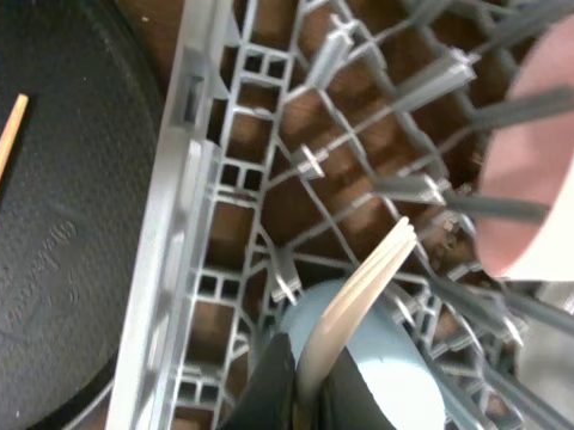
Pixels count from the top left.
Pixel (566, 63) vs pixel (132, 166), which is nearer the lens?

pixel (566, 63)

Range to pixel (165, 147), in m?

0.144

Which has the larger depth value, pixel (489, 323) or pixel (539, 385)?

pixel (539, 385)

Please estimate how far pixel (132, 166) lies from pixel (315, 35). (Unit: m)

0.138

Next, the distance between pixel (451, 180) and pixel (566, 63). (Unit: m)

0.098

Give me the range from the camera to pixel (451, 180). (Unit: m)

0.252

Find the depth of pixel (315, 35). (Unit: m)

0.238

